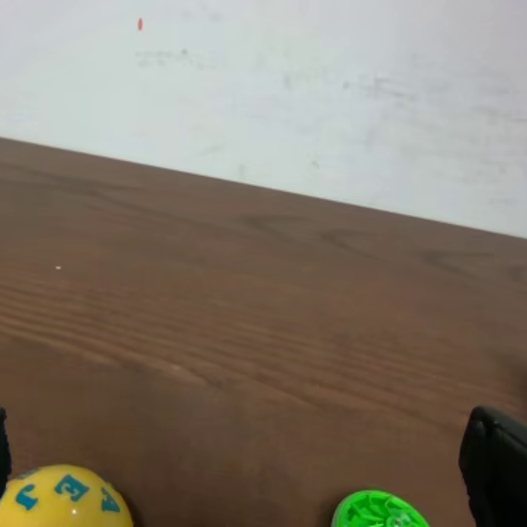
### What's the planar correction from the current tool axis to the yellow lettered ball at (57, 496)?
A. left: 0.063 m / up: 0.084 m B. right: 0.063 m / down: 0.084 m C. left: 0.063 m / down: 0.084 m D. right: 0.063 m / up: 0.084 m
C

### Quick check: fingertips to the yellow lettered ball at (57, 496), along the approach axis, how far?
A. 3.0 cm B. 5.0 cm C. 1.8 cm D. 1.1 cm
B

